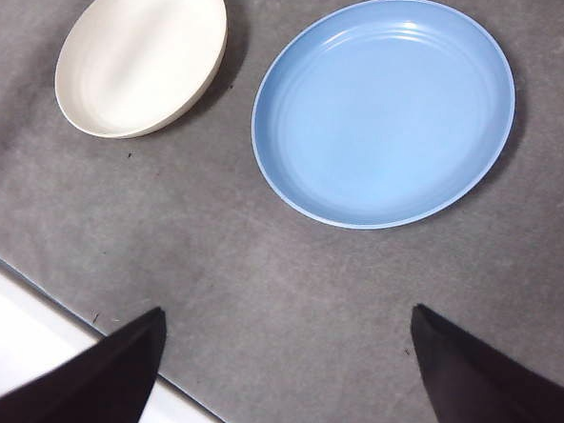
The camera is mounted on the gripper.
Judging by eye, the white plate at [140, 61] is 46.1 centimetres from the camera.
The 3D distance between the blue plate at [385, 110] and the white plate at [140, 61] comes to 26.9 centimetres.
The straight-line distance between point [13, 418] and point [526, 20] is 40.6 centimetres.
Seen from the camera, of the blue plate at [385, 110] and point [13, 418] the further one is the blue plate at [385, 110].
Seen from the camera, point [551, 101] lies at a depth of 31.6 centimetres.
Point [207, 38] is farther from the camera than point [526, 20] by 9.1 centimetres.
From the camera's viewpoint, the farther of point [518, 400] and point [61, 167] is point [61, 167].
